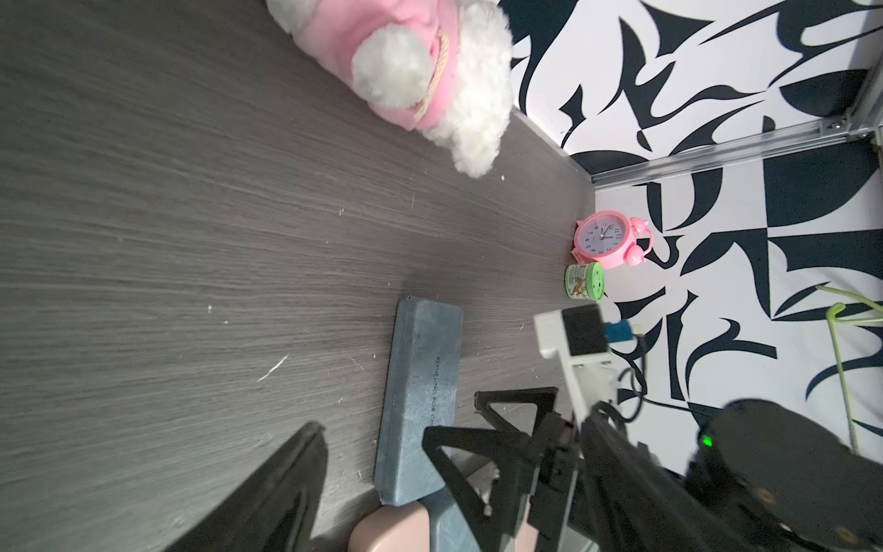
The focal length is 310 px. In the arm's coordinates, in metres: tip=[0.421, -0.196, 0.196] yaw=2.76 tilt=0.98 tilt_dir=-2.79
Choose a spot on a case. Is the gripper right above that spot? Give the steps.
Case: pixel (419, 396)
Going straight down, the gripper lands at: (259, 366)
Offset right in the picture ≈ 0.121 m
Offset up in the picture ≈ -0.036 m
Picture right, in the arm's axes = (cos(yaw), sin(yaw)) = (cos(2.76), sin(2.76)) = (-0.928, 0.372)
Picture up, in the arm's axes = (-sin(yaw), cos(yaw)) = (-0.372, -0.928)
Move = offset right · picture right + offset up · picture up = 0.121 · (-0.928, 0.372) + (-0.036) · (-0.372, -0.928) = (-0.099, 0.078) m
Target = tip + move = (0.421, -0.196) + (-0.099, 0.078) = (0.322, -0.118) m
Length of the move = √((-0.099)² + 0.078²) = 0.126 m
Lined up (within 0.02 m)? 0.126 ≥ 0.02, so no
